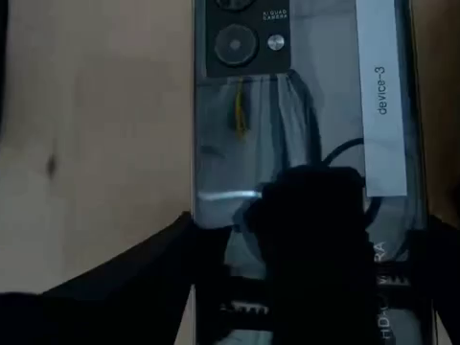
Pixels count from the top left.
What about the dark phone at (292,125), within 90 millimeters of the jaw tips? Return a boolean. True
